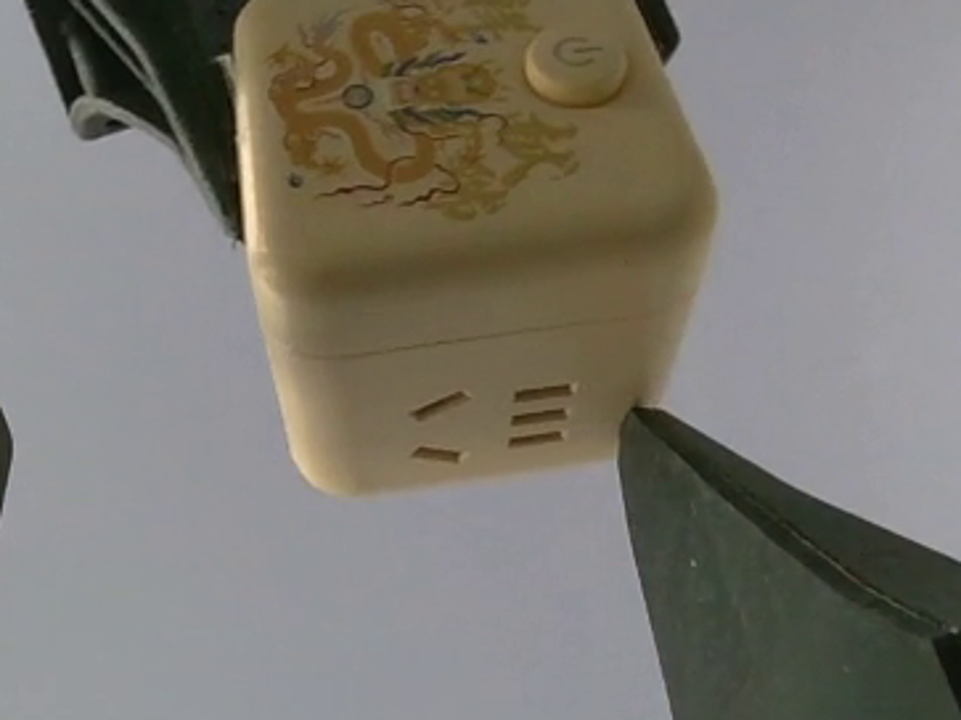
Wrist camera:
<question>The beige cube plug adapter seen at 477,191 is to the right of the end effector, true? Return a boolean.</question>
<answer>True</answer>
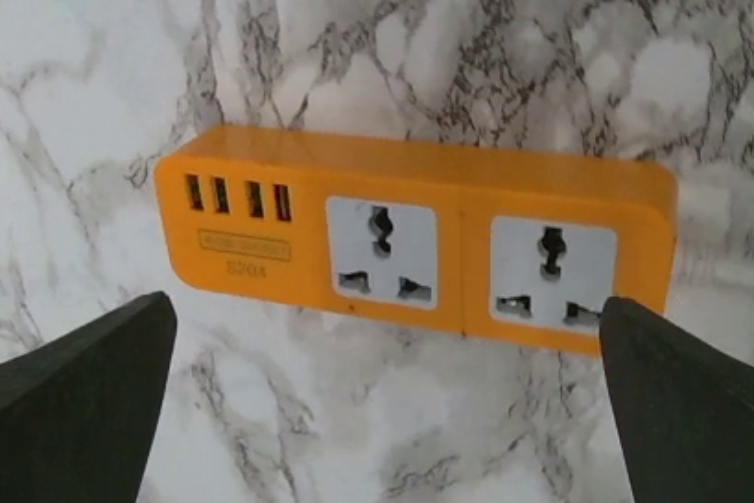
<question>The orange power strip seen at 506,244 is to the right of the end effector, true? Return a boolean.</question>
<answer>True</answer>
